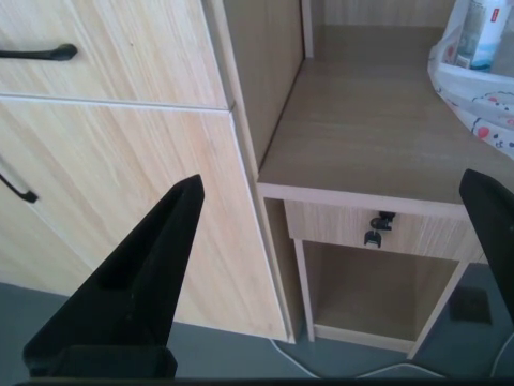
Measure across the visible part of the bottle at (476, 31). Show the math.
Real span ≈ 5.1 cm
Edge pixels: (462, 27), (500, 38)
Span in pixels = √((500 - 462)² + (38 - 27)²) = 40 px
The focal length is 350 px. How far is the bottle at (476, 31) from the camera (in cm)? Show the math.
Depth = focal length · real span / span in pixels = 350 · 5.1 / 40 = 44.6 cm
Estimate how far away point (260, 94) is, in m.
0.450
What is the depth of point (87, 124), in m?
0.449
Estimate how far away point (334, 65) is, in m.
0.633
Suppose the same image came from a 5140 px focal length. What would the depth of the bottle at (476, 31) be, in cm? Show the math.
Depth = focal length · real span / span in pixels = 5140 · 5.1 / 40 = 655.3 cm
